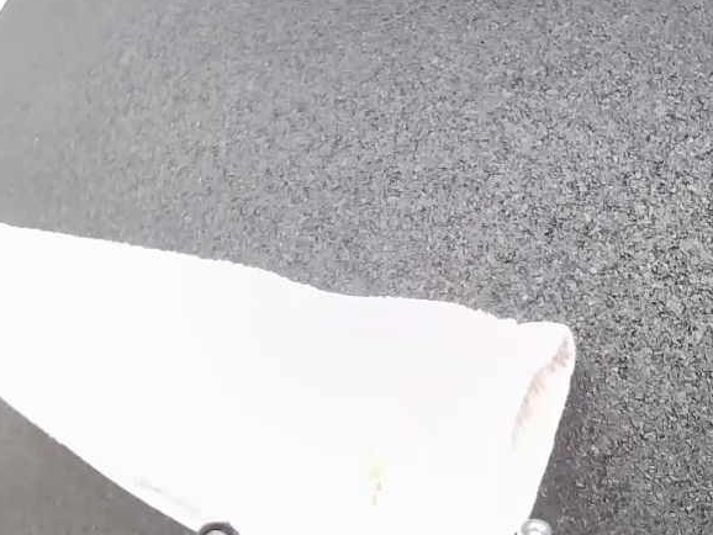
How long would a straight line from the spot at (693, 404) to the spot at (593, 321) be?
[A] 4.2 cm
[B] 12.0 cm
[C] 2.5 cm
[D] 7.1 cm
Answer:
[A] 4.2 cm
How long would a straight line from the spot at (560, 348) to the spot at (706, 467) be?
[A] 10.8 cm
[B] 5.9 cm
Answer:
[B] 5.9 cm
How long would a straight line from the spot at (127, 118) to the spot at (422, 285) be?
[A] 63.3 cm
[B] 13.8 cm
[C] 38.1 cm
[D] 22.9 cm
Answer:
[D] 22.9 cm
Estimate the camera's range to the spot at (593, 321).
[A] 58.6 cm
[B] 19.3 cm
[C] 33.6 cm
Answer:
[B] 19.3 cm
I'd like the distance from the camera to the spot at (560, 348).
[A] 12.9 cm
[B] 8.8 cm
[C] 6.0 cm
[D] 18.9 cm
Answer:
[D] 18.9 cm
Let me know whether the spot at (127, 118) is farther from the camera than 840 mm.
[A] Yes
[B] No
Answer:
[B] No
